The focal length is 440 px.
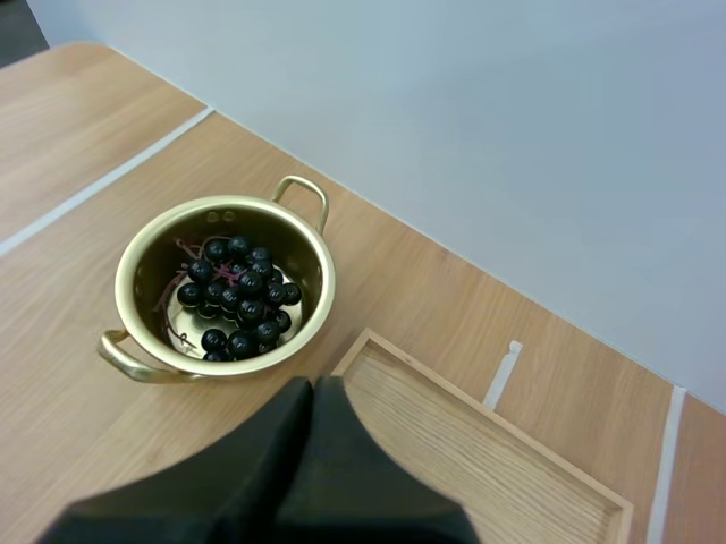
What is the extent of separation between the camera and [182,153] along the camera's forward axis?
0.495 meters

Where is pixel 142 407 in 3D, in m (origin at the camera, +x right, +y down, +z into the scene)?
(-0.177, 0.104, 0.346)

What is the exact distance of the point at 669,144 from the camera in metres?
0.293

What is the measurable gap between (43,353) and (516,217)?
0.422m

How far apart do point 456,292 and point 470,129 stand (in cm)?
16.6

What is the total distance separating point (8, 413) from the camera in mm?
328

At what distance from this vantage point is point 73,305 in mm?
380

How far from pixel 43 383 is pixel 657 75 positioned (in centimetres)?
48.8

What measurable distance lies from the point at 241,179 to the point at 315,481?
46.9 cm

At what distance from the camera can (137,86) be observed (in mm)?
543

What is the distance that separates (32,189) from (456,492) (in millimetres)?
490

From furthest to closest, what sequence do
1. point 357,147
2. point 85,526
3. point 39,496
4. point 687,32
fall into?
point 357,147 → point 39,496 → point 687,32 → point 85,526

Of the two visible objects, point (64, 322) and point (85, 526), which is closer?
point (85, 526)

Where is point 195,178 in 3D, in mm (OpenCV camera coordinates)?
(-186, -107, 479)

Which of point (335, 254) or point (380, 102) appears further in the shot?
point (335, 254)

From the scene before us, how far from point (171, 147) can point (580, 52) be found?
41.9 cm

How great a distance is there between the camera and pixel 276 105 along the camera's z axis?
0.479 meters

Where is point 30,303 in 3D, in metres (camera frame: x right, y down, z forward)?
(-0.289, 0.023, 0.375)

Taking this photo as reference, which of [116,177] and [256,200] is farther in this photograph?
[116,177]

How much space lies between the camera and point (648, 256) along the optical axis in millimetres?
358

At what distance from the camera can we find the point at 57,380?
0.346 m

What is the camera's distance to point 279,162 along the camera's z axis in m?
0.514

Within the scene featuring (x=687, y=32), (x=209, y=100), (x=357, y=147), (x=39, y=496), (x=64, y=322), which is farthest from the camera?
(x=209, y=100)
